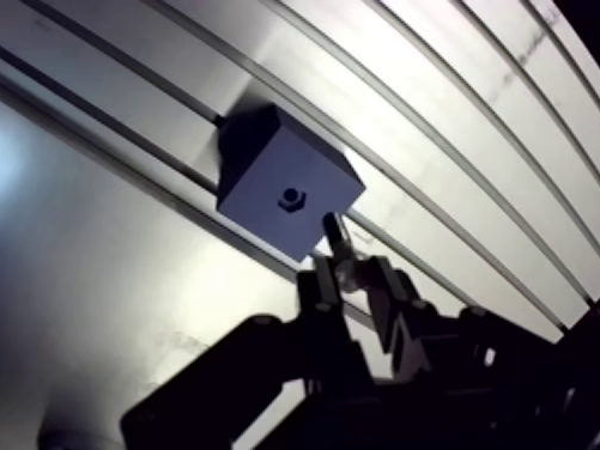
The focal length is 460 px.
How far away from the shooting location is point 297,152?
0.297 m

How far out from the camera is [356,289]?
0.174 metres

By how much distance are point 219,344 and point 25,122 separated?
11.76 inches

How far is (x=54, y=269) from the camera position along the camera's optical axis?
0.378 meters

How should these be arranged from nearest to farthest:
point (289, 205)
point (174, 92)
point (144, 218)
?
1. point (289, 205)
2. point (174, 92)
3. point (144, 218)

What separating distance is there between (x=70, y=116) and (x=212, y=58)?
0.126 meters

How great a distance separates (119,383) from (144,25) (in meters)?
0.361

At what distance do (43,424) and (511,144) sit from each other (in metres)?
0.617

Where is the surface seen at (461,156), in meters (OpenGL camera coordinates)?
(0.146, 0.062, -0.394)

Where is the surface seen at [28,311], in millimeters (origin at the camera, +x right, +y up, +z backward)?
(-269, -87, -394)

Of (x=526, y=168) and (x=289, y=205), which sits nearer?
(x=289, y=205)

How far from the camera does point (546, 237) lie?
0.442 metres

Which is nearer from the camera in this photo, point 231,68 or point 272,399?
point 272,399

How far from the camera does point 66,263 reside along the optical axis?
1.234 feet

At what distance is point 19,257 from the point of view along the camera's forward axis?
36.7 cm

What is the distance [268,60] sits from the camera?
0.333 m

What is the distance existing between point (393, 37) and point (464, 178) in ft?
0.471

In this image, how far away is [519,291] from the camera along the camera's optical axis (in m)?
0.472

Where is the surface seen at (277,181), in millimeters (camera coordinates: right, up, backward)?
(-15, 29, -303)

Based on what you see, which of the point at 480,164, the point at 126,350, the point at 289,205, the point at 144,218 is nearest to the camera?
the point at 289,205

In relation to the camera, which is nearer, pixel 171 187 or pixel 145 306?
pixel 171 187

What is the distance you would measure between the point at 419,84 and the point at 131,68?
0.755ft

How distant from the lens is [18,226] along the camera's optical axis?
353 millimetres
